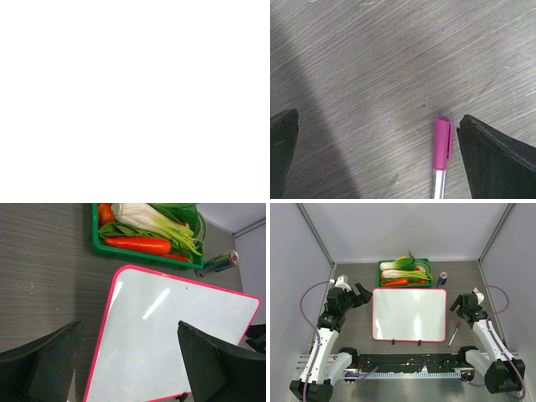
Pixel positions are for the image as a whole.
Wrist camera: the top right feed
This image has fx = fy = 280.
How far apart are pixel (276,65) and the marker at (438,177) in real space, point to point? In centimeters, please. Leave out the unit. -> 17.3
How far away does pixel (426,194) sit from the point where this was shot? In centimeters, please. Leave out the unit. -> 25.1
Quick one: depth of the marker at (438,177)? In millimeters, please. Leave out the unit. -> 238
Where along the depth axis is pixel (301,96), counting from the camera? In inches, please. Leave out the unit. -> 9.7
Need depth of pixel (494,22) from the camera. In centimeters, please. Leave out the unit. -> 21.5
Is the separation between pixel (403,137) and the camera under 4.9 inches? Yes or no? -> No
